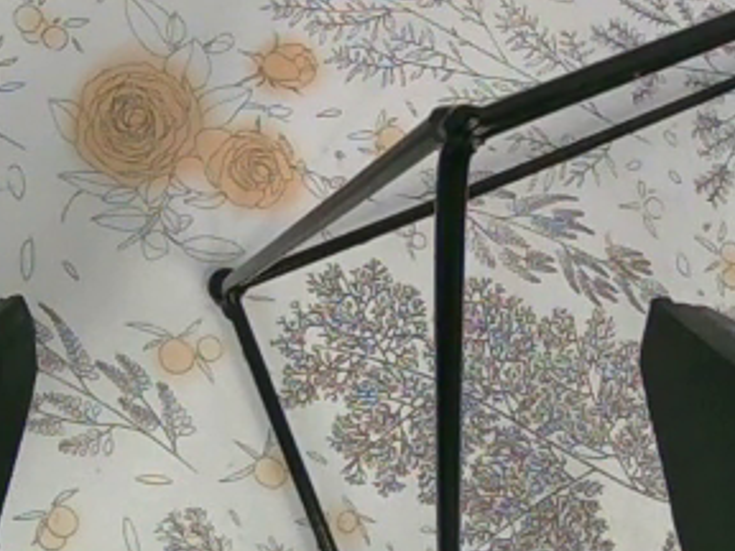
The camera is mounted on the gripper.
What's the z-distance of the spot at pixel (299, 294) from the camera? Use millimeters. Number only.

369

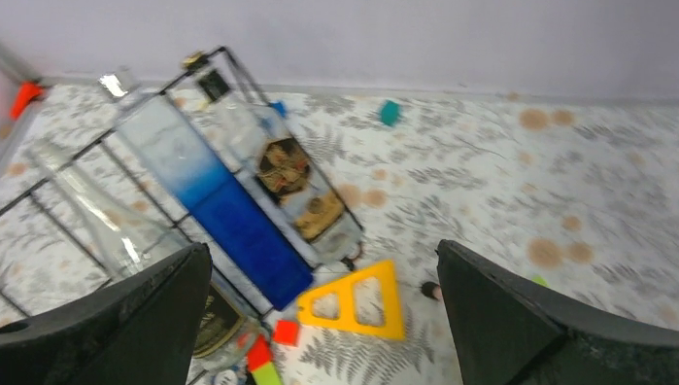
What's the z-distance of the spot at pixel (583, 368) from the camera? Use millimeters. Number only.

66

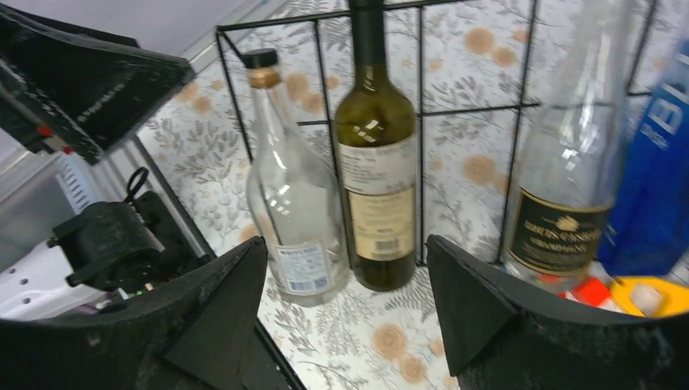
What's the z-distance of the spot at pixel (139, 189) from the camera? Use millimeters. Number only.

477

